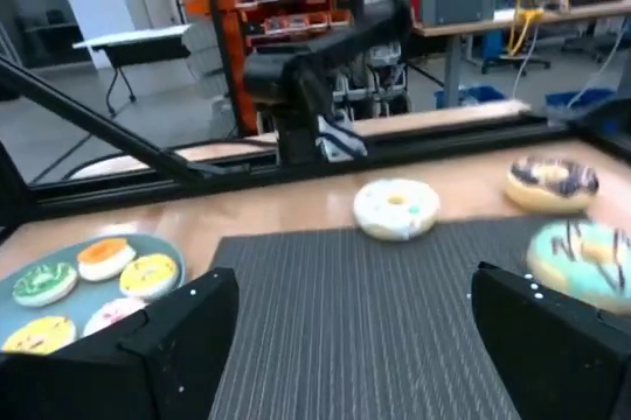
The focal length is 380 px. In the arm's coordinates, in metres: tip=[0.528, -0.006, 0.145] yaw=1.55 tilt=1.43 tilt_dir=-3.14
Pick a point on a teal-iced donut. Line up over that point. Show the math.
Teal-iced donut: at (590, 263)
Where the gripper would land: below the image
Offset right in the image ≈ 0.163 m
Offset up in the image ≈ 0.123 m
Image right, in the arm's axes = (cos(yaw), sin(yaw)) = (cos(1.55), sin(1.55)) = (0.021, 1.000)
Image up, in the arm's axes = (-sin(yaw), cos(yaw)) = (-1.000, 0.021)
Move = offset right · image right + offset up · image up = 0.163 · (0.021, 1.000) + 0.123 · (-1.000, 0.021) = (-0.120, 0.166) m
New position = tip + move = (0.528, -0.006) + (-0.120, 0.166) = (0.408, 0.160) m
Length of the move = √((-0.120)² + 0.166²) = 0.205 m
Lined up already (within 0.02 m)? 0.205 ≥ 0.02, so no
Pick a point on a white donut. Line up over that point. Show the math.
White donut: at (395, 203)
Where the gripper would land: below the image
Offset right in the image ≈ 0.048 m
Offset up in the image ≈ 0.232 m
Image right, in the arm's axes = (cos(yaw), sin(yaw)) = (cos(1.55), sin(1.55)) = (0.021, 1.000)
Image up, in the arm's axes = (-sin(yaw), cos(yaw)) = (-1.000, 0.021)
Move = offset right · image right + offset up · image up = 0.048 · (0.021, 1.000) + 0.232 · (-1.000, 0.021) = (-0.231, 0.053) m
New position = tip + move = (0.528, -0.006) + (-0.231, 0.053) = (0.297, 0.047) m
Length of the move = √((-0.231)² + 0.053²) = 0.237 m
Lined up already (within 0.02 m)? 0.237 ≥ 0.02, so no
